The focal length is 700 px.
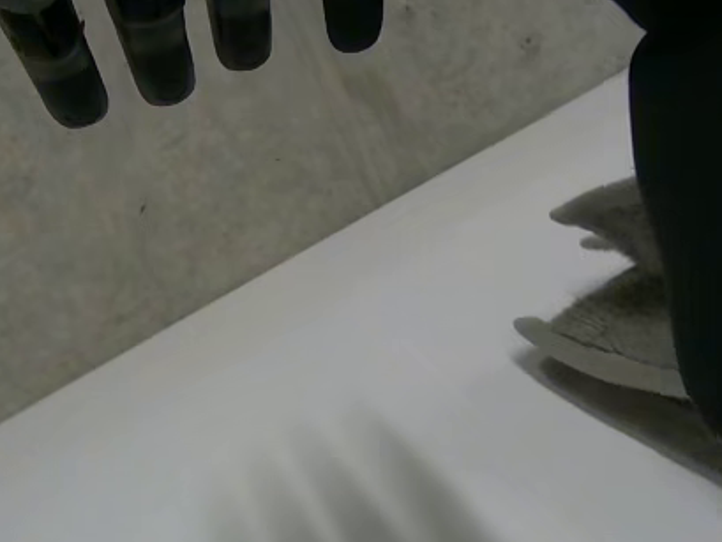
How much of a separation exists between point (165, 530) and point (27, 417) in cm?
27.0

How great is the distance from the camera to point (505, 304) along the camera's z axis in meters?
0.431

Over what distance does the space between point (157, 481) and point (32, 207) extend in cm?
28.5

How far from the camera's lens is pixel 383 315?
49.0cm

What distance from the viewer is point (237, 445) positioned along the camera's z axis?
0.427 metres

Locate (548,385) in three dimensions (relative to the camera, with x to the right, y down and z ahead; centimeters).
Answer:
(9.3, 5.7, 33.8)

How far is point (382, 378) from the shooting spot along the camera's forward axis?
1.367 ft

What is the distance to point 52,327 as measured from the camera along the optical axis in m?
0.613

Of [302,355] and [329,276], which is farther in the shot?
[329,276]

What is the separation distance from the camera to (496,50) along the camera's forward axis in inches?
28.05

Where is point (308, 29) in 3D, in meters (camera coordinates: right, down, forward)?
(-0.048, -0.218, 0.643)

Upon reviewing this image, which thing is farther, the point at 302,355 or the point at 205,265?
the point at 205,265

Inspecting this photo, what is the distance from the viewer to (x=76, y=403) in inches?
22.74

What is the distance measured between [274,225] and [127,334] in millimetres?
168

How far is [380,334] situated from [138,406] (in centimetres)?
20.7

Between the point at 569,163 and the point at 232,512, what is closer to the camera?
the point at 232,512

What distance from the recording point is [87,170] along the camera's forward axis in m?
0.602

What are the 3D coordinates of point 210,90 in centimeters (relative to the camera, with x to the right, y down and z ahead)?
(-13.2, -15.8, 62.5)

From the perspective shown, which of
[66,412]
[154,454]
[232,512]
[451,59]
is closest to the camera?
[232,512]

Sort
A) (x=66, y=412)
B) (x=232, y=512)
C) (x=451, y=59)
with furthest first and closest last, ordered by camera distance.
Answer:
(x=451, y=59)
(x=66, y=412)
(x=232, y=512)

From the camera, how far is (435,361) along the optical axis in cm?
40.8

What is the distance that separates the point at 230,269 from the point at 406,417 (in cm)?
33.2

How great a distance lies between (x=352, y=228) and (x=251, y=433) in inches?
11.51
